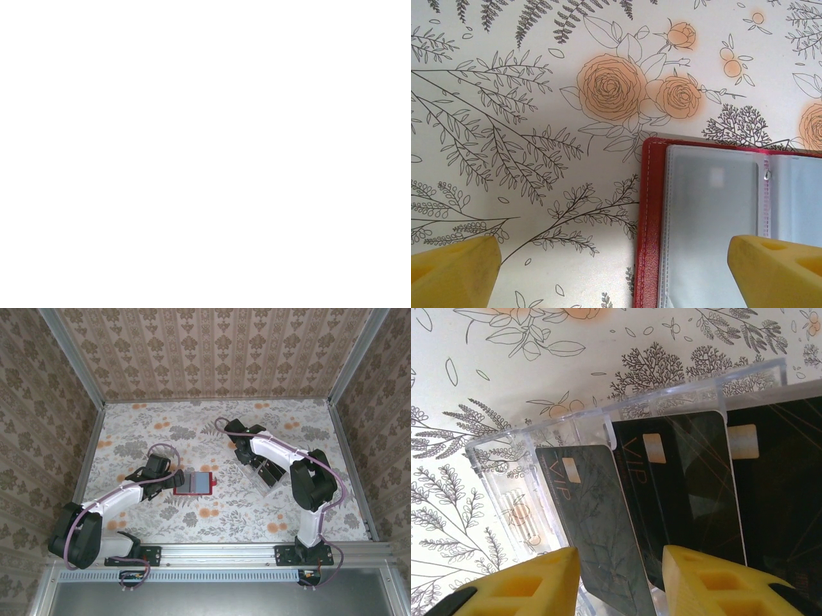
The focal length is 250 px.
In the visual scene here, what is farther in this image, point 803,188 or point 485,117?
point 803,188

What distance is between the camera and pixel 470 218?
124mm

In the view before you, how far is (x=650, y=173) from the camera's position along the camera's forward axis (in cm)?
14.1

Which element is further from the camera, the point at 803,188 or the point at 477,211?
the point at 803,188

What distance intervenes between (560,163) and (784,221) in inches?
5.31

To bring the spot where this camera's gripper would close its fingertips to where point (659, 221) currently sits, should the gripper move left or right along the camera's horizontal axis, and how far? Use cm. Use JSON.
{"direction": "right", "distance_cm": 2.1}

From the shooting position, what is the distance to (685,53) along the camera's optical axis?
15.4 centimetres

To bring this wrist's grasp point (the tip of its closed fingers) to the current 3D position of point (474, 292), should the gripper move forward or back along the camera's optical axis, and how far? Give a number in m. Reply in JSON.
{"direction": "back", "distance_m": 0.020}

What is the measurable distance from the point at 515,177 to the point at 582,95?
5.7cm

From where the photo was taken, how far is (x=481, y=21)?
5.25 inches

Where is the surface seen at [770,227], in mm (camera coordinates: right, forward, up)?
(90, 147, -44)

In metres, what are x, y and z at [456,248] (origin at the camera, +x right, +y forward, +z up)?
(-0.049, 0.074, -0.028)

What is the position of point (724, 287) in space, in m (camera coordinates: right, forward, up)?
(0.060, 0.141, -0.076)

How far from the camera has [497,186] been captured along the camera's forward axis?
0.419 feet

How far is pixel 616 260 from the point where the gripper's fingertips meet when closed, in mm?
48

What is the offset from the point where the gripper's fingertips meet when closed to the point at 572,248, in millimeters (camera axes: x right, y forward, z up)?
(-26, 38, -15)

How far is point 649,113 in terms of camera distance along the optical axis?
14.6 centimetres

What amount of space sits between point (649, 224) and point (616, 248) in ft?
0.07

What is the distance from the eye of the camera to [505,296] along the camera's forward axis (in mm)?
124

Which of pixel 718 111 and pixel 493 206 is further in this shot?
pixel 718 111

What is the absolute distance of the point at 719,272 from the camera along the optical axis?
141mm

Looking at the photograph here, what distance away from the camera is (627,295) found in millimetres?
135

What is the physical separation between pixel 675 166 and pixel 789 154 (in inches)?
3.14

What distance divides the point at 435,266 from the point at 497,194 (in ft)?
0.21
